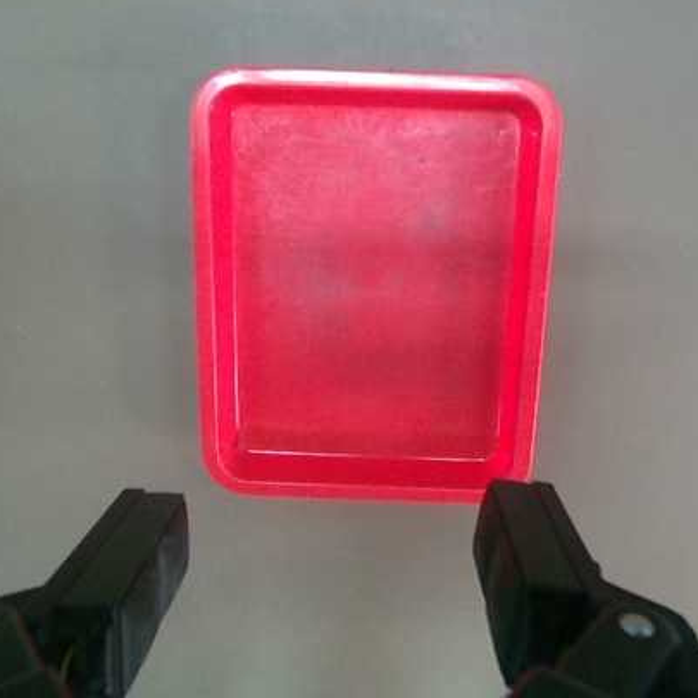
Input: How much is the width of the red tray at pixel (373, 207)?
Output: 26.2 cm.
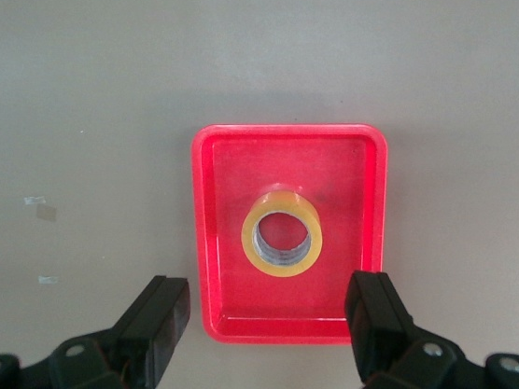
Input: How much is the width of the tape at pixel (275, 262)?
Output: 10.8 cm.
